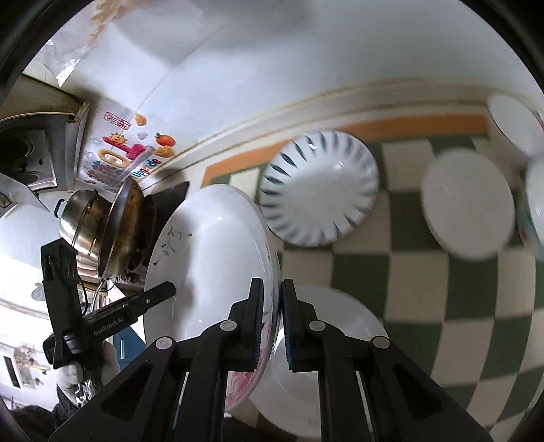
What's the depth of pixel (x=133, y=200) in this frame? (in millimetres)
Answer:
Roughly 418 mm from the viewpoint.
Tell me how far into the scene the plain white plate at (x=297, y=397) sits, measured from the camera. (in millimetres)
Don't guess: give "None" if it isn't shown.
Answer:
Its depth is about 200 mm.
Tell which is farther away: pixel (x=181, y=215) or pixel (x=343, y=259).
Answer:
It would be pixel (x=343, y=259).
